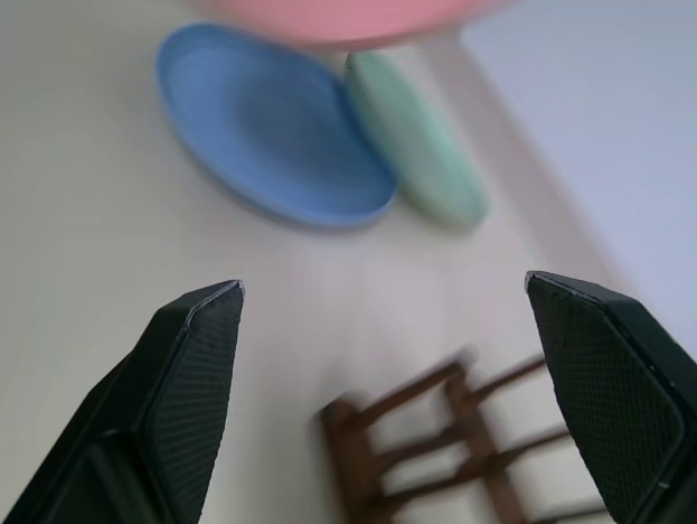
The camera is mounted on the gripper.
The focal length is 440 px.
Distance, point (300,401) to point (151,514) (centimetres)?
17.1 cm
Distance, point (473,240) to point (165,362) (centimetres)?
39.5 cm
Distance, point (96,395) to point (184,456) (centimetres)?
1.6 cm
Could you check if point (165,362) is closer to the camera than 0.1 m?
yes
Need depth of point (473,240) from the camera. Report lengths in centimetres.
42.9 cm
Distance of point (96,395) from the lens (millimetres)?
60 mm
